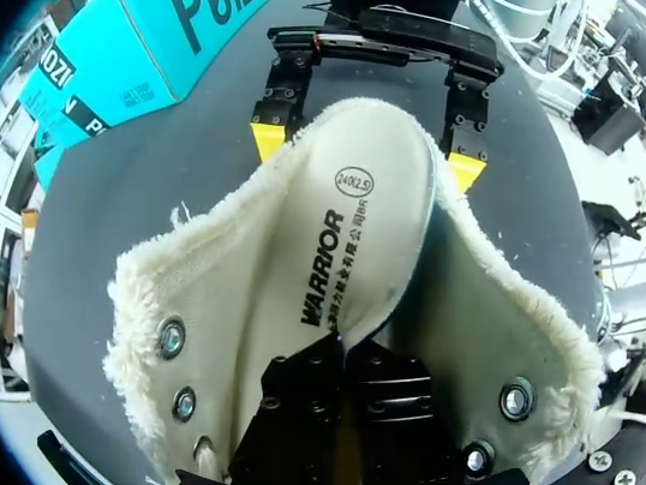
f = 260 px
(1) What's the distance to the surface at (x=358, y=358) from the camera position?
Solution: 3.4 in
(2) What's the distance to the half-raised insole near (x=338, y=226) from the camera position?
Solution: 4.0 in
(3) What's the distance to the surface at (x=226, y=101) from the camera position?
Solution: 7.3 in
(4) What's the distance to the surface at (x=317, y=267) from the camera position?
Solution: 4.1 in
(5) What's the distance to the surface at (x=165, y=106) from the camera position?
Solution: 7.4 in
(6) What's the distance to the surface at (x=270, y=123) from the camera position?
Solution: 4.7 in
